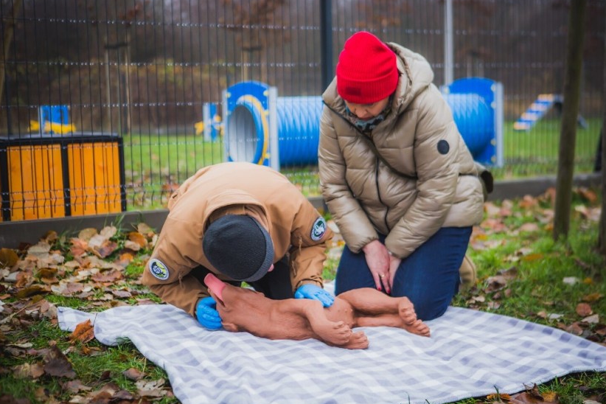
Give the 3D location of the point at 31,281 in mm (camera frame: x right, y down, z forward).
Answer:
(-1704, 497, 4302)

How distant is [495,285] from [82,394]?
9.37ft

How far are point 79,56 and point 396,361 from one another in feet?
11.8

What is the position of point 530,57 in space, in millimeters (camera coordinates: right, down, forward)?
(2643, -1675, 7970)

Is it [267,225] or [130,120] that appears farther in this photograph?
[130,120]

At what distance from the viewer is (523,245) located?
5630 mm

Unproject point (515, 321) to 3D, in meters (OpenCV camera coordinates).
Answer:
(1.20, 0.67, 3.88)

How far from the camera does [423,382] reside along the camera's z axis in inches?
117

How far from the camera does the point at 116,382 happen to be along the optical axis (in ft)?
9.58

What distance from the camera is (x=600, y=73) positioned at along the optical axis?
938cm

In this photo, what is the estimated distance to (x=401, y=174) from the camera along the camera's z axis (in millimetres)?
3939

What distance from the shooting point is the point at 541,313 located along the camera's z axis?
411 cm

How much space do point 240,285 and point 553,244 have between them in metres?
2.70

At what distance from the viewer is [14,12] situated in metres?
5.10

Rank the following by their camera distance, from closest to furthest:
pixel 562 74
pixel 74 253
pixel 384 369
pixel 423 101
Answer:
1. pixel 384 369
2. pixel 423 101
3. pixel 74 253
4. pixel 562 74

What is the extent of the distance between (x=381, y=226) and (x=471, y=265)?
28.4 inches

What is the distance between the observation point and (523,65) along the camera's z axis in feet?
26.0

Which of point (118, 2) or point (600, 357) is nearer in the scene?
point (600, 357)

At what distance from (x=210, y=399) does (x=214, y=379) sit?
19 centimetres

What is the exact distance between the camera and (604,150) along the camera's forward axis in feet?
16.0

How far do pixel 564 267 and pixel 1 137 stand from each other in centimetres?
424

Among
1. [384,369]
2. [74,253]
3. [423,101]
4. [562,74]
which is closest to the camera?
[384,369]
